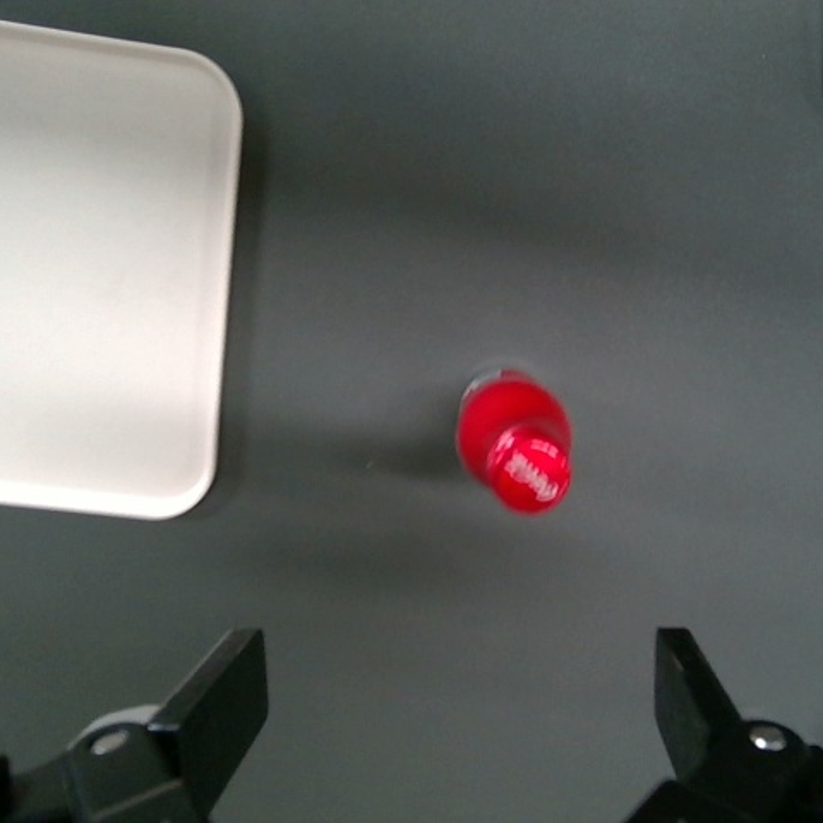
Operator: Operator question: is the bottle to the gripper's left in this view?
A) No B) Yes
Robot: A
Operator: Gripper-frame vertical error to the bottle?
A) 3.7 cm up B) 3.7 cm down
Robot: A
Operator: What's the forward offset of the bottle from the fingertips along the tool axis?
A) 24.3 cm B) 9.8 cm C) 15.5 cm
Robot: B
